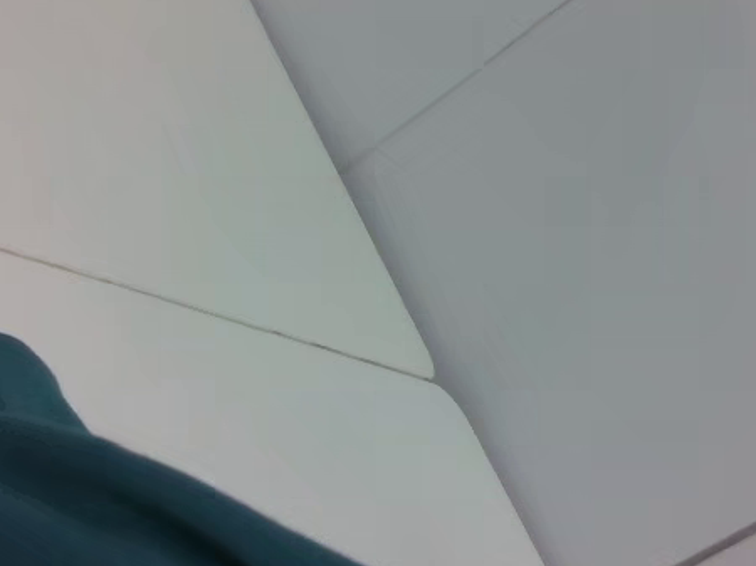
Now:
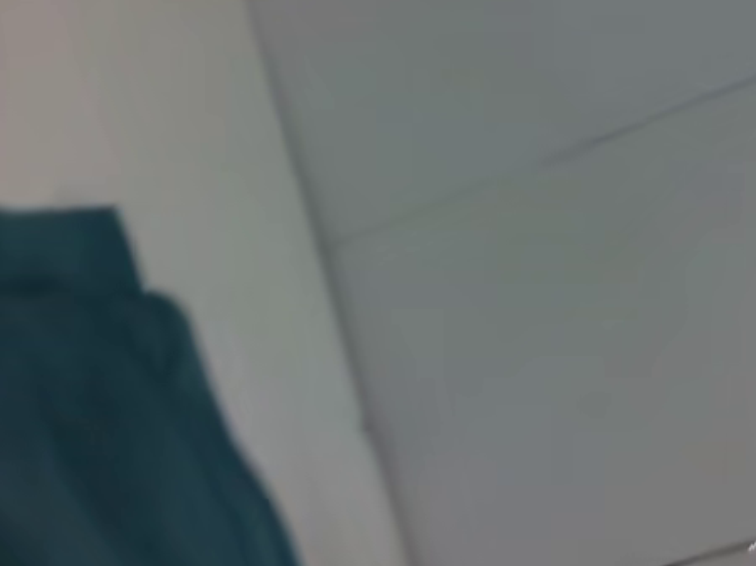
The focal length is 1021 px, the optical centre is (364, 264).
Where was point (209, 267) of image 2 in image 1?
[143, 235]
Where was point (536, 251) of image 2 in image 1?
[602, 90]
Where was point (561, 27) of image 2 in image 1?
out of view
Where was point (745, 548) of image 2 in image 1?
out of view
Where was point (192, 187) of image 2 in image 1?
[103, 132]
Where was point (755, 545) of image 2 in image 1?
out of view
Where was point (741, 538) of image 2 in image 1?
out of view
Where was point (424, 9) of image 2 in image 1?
out of view
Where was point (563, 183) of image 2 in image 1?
out of view
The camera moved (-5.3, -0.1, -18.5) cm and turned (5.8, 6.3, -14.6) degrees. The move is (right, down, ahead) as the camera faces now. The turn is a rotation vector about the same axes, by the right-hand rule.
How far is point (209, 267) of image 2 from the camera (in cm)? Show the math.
Same point in image 1: (143, 235)
Lens distortion: small
Without the rotation = (143, 235) rotated by (-5.8, -6.3, 14.6) degrees = (25, 267)
Shift in x = 25 - 209 = -184 px
Pixels from centre = 25 - 364 = -339 px
Depth = (focal length × move right - pixels from centre × move ahead) / shift = (1021 × (-5.3) - (-339) × (-18.5)) / (-184) = (-5411.3 - 6271.5) / (-184) = -11682.8 / (-184) = 63.5 cm
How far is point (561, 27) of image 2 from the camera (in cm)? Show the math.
Same point in image 1: out of view, so can't triangulate
Depth by eye ≈ 98.1 cm
